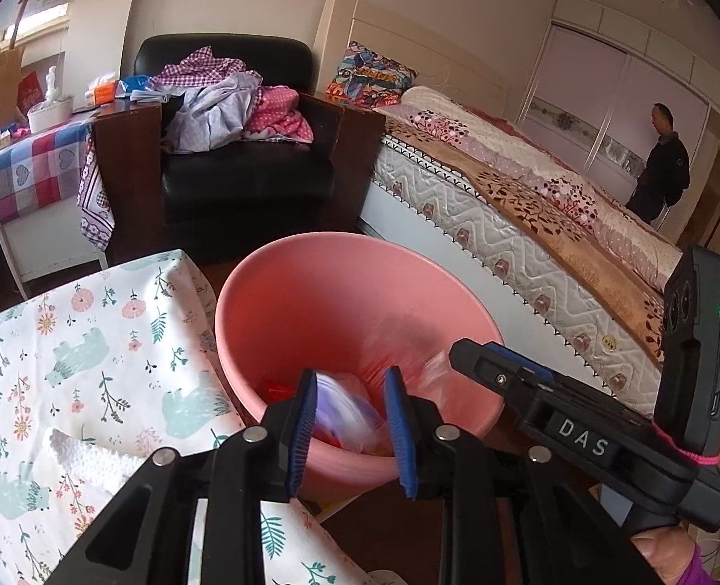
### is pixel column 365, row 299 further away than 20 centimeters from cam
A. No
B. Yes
B.

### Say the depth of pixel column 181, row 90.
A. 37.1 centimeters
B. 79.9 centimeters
B.

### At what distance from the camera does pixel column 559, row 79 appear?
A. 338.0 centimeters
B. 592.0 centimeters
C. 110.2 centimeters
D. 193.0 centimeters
D.

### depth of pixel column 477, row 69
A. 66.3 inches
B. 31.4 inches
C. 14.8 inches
A.

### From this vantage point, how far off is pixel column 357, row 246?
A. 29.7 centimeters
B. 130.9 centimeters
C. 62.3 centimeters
A.

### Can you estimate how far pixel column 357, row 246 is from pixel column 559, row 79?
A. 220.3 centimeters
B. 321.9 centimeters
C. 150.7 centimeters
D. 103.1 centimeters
B.

